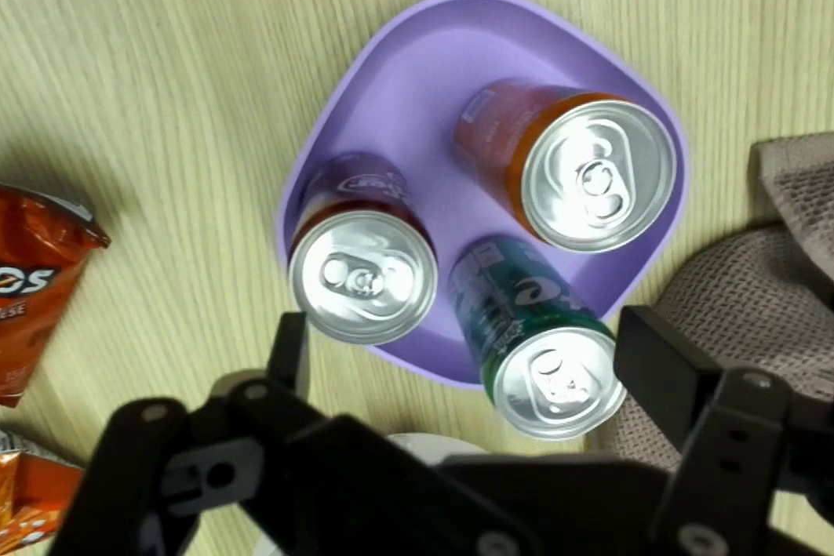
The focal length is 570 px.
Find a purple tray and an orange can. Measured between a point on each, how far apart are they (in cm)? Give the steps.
Purple tray: pixel (473, 37), depth ≈ 27.7 cm
Orange can: pixel (571, 153), depth ≈ 18.9 cm
Offset across the image ≈ 7.5 cm
Depth offset = 27.7 − 18.9 = 8.8 cm
Straight-line distance = √(offset across the image² + depth offset²) = √(7.5² + 8.8²) = 11.6 cm
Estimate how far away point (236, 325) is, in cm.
33.4
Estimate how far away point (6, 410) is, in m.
0.349
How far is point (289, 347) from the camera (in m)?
0.137
